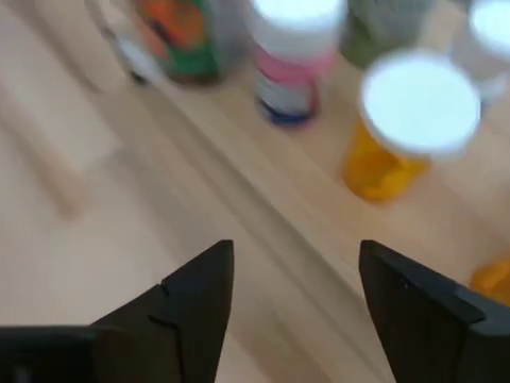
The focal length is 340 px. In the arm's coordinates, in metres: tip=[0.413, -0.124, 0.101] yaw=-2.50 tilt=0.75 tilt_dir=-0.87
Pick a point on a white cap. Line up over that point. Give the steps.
White cap: pixel (421, 102)
Spot straight below the gripper: (295, 292)
Offset right in the image ≈ 0.048 m
Offset up in the image ≈ 0.059 m
Image right, in the arm's axes = (cos(yaw), sin(yaw)) = (cos(-2.50), sin(-2.50)) = (-0.801, -0.598)
Image up, in the arm's axes = (-sin(yaw), cos(yaw)) = (0.598, -0.801)
Move = offset right × image right + offset up × image up = 0.048 × (-0.801, -0.598) + 0.059 × (0.598, -0.801) = (-0.003, -0.076) m
Target = tip + move = (0.413, -0.124) + (-0.003, -0.076) = (0.410, -0.200) m
Length of the move = √((-0.003)² + (-0.076)²) = 0.076 m
Lined up before the move (within 0.02 m)? 0.076 ≥ 0.02, so no
